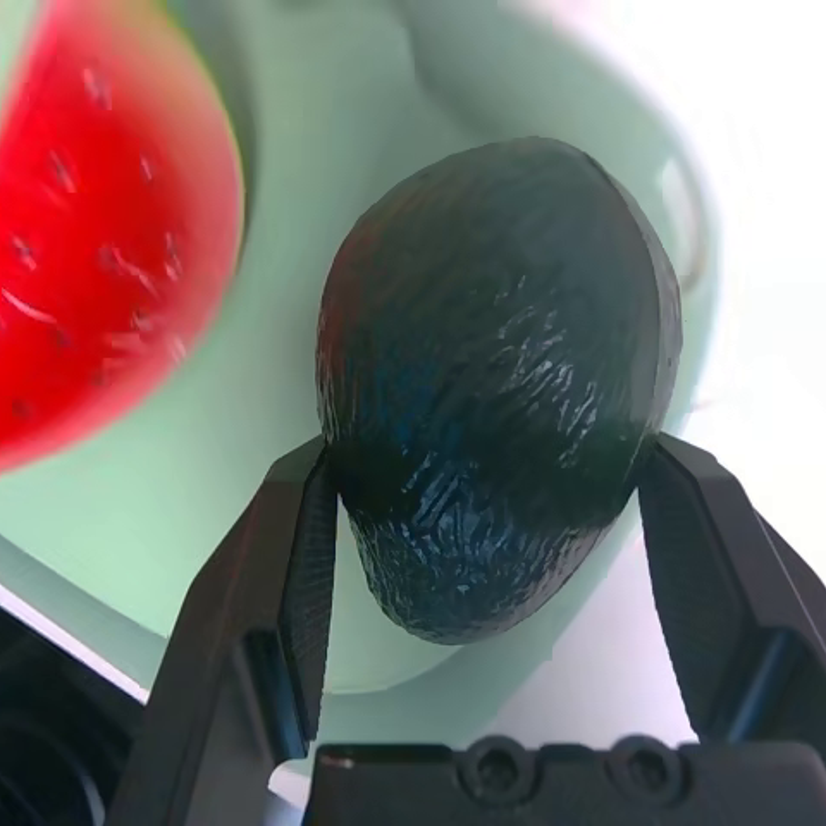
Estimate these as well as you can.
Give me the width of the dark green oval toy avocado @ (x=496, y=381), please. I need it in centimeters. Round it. 6
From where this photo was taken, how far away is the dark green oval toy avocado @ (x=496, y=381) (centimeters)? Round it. 10
